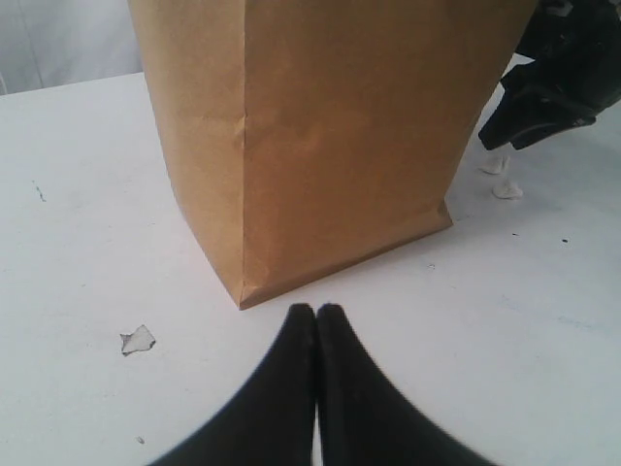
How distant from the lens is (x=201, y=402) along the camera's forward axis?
273mm

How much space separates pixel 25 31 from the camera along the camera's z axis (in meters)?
0.656

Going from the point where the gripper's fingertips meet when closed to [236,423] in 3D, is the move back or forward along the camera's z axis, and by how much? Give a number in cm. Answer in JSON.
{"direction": "back", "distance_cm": 5.1}

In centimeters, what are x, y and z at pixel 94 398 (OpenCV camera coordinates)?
(-12.0, 10.5, 27.1)

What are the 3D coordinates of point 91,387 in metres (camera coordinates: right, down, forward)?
(-0.124, 0.101, 0.277)

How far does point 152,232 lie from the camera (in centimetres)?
39.7

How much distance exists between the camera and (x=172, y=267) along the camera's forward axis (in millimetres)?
365

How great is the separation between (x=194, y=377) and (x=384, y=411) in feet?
0.783

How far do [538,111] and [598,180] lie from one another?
6.78 inches

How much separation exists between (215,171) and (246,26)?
10.1cm

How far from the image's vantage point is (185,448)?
2.48 inches

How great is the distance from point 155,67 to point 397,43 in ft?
0.469

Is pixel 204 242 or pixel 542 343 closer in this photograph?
pixel 542 343

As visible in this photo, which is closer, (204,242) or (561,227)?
(204,242)

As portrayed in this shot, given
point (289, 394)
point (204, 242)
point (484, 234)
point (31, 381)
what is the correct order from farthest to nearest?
1. point (484, 234)
2. point (204, 242)
3. point (31, 381)
4. point (289, 394)

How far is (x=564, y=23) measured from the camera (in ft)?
1.154

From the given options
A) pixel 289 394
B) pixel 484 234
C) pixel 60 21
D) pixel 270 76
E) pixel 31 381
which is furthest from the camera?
pixel 60 21

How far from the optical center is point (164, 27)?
261mm

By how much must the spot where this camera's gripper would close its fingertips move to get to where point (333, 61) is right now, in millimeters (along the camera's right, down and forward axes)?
(11, -109, 128)

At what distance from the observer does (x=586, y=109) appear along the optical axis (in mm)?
363

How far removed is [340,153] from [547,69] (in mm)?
195

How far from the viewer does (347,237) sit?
0.349 meters

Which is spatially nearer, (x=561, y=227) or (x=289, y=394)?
(x=289, y=394)

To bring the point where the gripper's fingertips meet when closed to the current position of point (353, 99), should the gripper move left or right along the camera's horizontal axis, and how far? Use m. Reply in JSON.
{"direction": "right", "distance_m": 0.024}

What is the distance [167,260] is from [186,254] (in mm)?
15

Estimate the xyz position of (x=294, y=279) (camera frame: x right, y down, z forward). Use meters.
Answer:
(-0.010, 0.049, 0.344)

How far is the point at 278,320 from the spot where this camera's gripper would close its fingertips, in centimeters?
21.3
